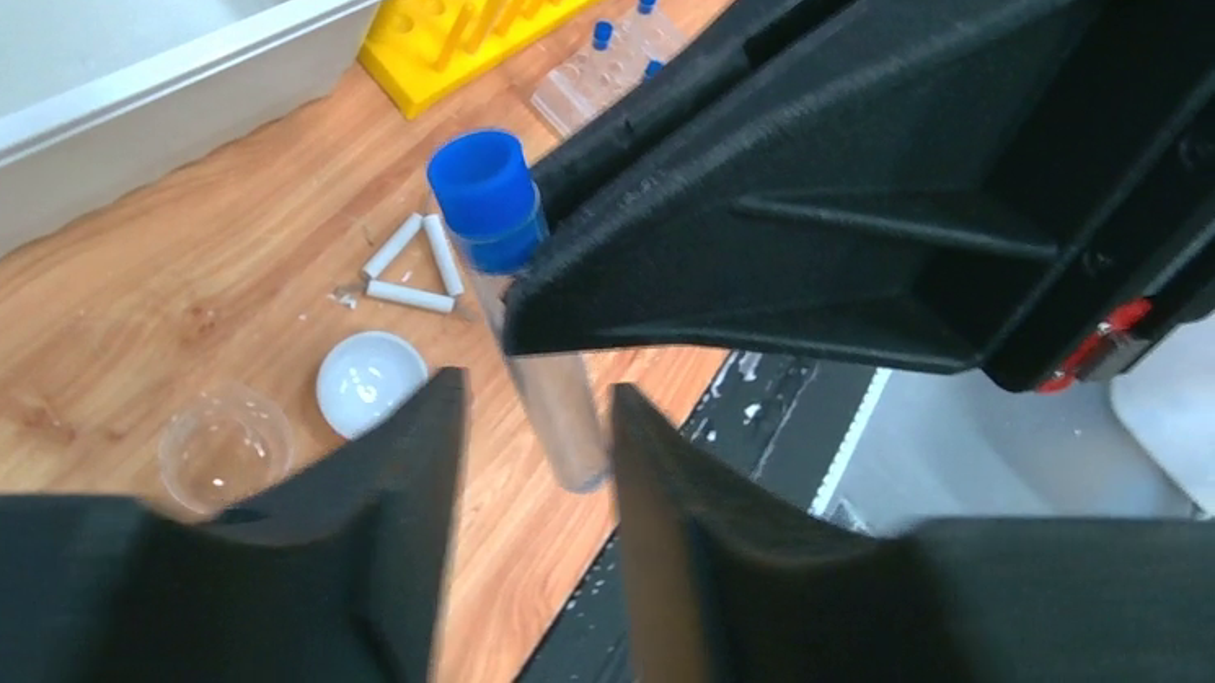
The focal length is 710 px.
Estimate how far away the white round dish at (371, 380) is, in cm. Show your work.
True size ≈ 6.4 cm
Opposite edges: (325, 418), (404, 339)
Size in the image = √((404 - 325)² + (418 - 339)²) = 112 px
Depth = focal length · true size / size in the image = 710 · 6.4 / 112 = 40.6 cm
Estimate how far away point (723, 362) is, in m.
0.54
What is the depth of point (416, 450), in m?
0.10
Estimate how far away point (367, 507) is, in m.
0.08
